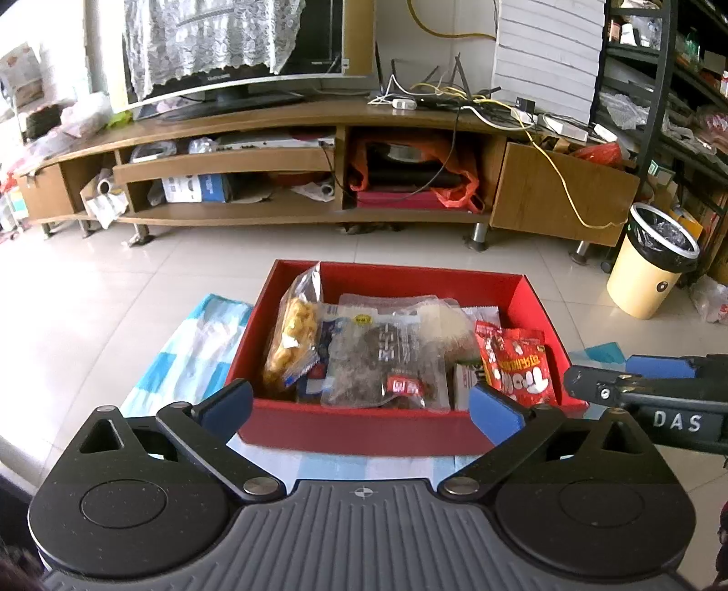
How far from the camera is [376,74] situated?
2.785ft

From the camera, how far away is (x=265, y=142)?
74.3 centimetres

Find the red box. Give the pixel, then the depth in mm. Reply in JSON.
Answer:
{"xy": [364, 425], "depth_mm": 224}

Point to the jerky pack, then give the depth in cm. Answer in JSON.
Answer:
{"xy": [387, 359], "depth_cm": 24.9}

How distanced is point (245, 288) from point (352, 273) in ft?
1.81

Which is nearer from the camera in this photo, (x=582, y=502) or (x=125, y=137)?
(x=582, y=502)

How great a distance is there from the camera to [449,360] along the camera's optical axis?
0.30 meters

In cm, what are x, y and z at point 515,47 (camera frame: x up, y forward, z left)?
(83.5, 77.6, -49.1)

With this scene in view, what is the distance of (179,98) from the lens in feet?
3.08

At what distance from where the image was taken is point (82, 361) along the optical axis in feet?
2.05

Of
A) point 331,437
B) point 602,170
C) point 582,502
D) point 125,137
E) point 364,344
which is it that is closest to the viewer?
point 582,502

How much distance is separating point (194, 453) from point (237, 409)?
53 mm

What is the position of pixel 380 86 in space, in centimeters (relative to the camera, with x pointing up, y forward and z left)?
(65.4, 85.7, -5.1)

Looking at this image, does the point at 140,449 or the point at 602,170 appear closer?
the point at 140,449

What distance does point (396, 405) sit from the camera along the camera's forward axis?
0.745ft

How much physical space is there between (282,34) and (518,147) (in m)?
0.69

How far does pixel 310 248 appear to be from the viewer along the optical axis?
0.95 meters

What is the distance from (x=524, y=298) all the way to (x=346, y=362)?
0.22 metres

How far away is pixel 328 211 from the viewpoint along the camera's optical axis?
87.7cm
